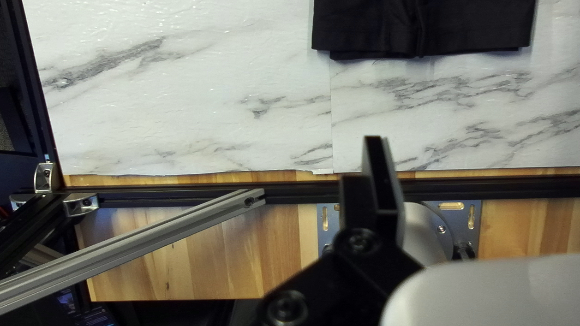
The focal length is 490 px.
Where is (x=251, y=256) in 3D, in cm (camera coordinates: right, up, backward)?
(-4.5, -11.3, -59.5)

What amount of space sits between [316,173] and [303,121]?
2.43 inches

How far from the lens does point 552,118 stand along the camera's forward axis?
0.497 m

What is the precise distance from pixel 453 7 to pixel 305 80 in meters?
0.163

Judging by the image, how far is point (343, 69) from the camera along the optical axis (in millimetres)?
497

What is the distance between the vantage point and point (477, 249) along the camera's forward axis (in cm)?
56.2

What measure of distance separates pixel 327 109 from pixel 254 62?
9.2 cm

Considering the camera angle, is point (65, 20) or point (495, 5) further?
point (65, 20)

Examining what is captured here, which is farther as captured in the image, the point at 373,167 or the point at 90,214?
the point at 90,214

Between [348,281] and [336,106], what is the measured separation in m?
0.420

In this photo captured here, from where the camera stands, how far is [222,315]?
1.125 metres

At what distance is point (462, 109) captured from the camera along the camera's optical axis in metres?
0.502

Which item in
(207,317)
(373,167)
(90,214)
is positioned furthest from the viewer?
(207,317)

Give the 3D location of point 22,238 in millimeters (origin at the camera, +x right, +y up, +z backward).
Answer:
(-256, -72, -485)

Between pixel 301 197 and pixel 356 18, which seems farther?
pixel 301 197

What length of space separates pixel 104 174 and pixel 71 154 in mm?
41

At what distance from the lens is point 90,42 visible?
1.671 feet

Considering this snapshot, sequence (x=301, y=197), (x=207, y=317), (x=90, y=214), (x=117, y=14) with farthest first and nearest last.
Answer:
(x=207, y=317) → (x=90, y=214) → (x=301, y=197) → (x=117, y=14)

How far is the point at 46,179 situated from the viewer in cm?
56.7

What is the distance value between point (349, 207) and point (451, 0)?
397 mm

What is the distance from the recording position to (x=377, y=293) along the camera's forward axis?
0.311 feet

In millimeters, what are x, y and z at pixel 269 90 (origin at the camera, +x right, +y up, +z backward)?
(-21, 77, -512)

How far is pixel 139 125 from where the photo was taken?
539 millimetres
